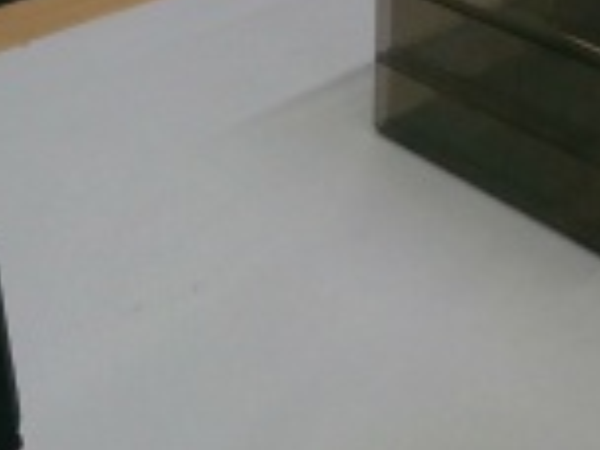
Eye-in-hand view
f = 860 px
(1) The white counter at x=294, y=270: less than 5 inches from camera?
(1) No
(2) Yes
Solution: 1
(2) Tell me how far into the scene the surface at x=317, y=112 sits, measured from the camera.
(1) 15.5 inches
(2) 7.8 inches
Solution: 1
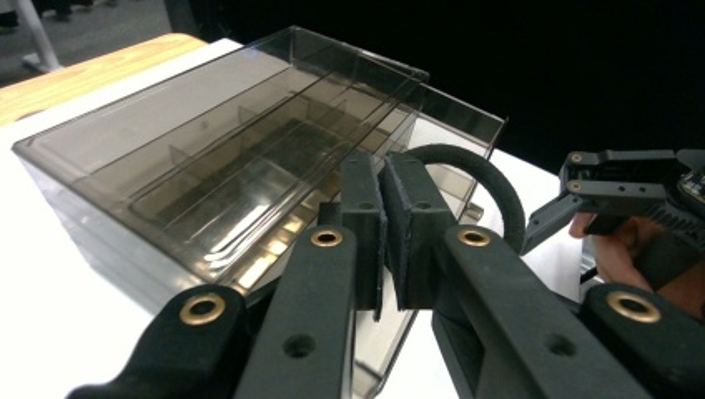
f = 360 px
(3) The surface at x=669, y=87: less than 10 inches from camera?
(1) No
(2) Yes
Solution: 1
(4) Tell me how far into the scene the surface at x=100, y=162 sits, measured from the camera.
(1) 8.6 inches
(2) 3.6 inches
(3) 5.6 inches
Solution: 1
